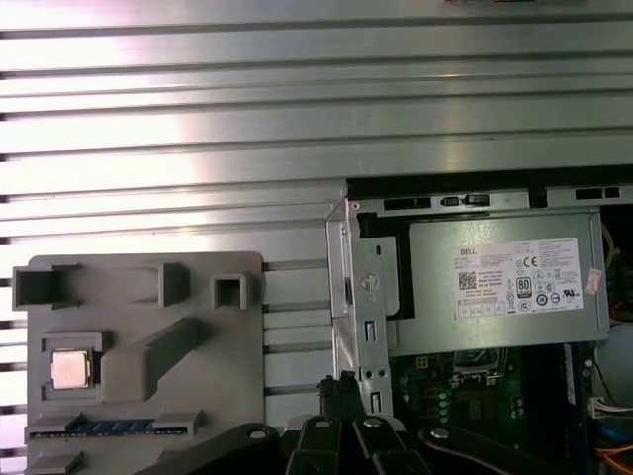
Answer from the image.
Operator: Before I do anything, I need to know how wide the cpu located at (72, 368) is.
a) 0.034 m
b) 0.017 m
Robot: a)
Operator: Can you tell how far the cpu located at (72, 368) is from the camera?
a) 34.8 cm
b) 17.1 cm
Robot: a)
